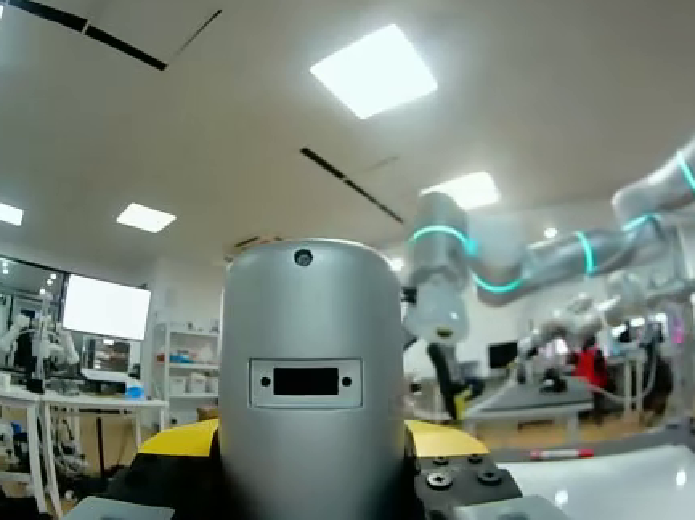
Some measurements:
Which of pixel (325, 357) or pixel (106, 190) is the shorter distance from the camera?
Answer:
pixel (325, 357)
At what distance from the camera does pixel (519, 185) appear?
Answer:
10.5ft
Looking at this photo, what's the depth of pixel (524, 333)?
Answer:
14.6ft
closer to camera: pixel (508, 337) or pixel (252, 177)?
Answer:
pixel (252, 177)
